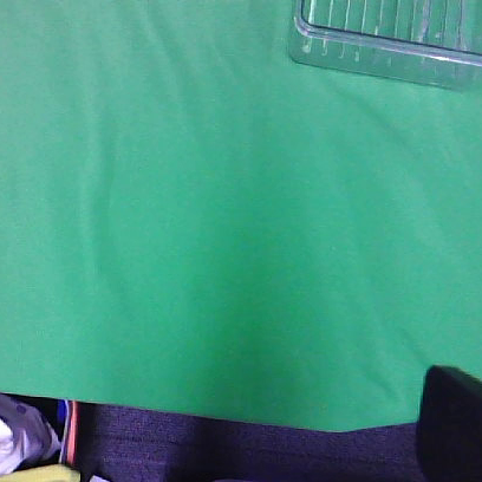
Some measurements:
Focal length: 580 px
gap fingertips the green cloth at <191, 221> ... 24.1 cm
